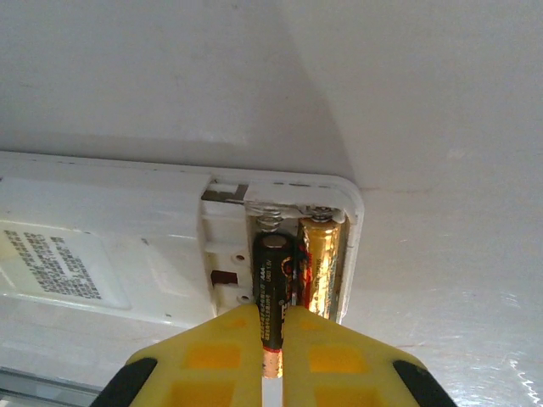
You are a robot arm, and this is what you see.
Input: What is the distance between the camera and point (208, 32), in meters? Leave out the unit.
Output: 0.066
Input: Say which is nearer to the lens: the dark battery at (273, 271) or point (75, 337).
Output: dark battery at (273, 271)
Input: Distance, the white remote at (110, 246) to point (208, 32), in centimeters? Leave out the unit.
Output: 5.5
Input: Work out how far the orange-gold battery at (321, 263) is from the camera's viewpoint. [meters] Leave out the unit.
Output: 0.078
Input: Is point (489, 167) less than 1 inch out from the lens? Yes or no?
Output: no
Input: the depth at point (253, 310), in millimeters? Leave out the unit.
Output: 85
